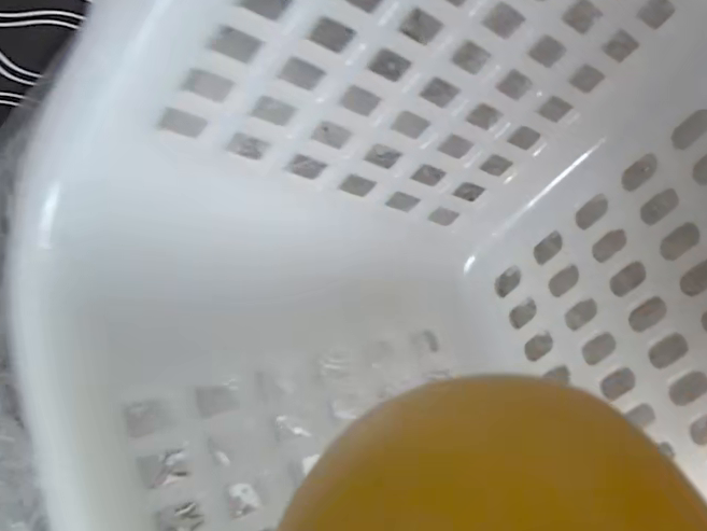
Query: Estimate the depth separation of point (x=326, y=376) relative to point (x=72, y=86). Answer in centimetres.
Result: 2.4 centimeters
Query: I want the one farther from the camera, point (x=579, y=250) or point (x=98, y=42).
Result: Point (x=579, y=250)
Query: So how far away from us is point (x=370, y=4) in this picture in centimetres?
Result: 13.6 centimeters
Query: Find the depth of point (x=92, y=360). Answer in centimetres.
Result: 15.9 centimeters
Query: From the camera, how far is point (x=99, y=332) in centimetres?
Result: 16.1 centimeters
